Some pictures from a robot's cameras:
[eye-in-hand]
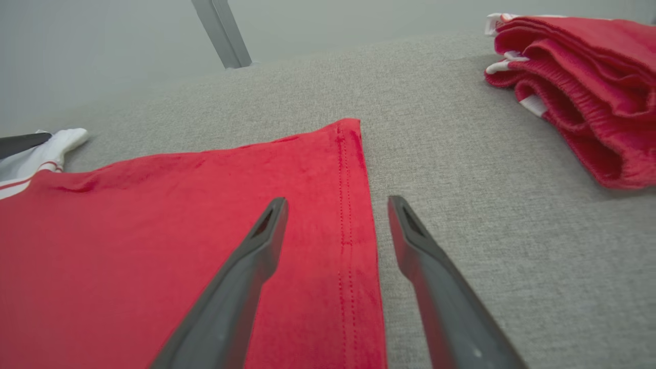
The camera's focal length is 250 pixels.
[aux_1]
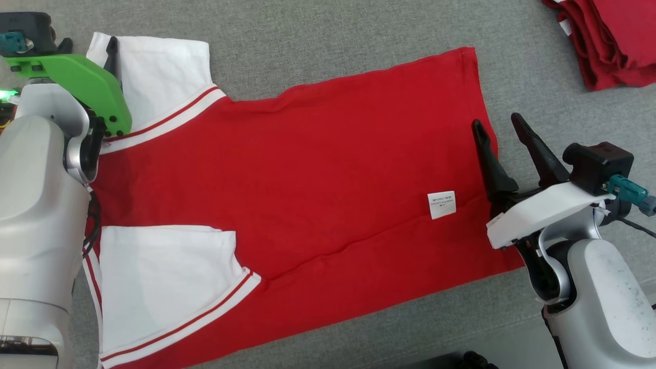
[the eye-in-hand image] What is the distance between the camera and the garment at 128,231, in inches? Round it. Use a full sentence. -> Relative to the camera, the garment at 128,231 sits at a depth of 7 inches.
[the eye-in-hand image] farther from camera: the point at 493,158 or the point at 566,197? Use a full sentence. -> Depth comparison of the point at 493,158 and the point at 566,197: the farther is the point at 493,158.
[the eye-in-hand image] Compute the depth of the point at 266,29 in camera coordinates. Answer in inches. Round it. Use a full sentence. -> Seen from the camera, the point at 266,29 lies at a depth of 22 inches.
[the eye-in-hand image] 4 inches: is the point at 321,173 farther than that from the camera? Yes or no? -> yes
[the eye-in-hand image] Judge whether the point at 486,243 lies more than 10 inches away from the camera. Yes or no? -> no
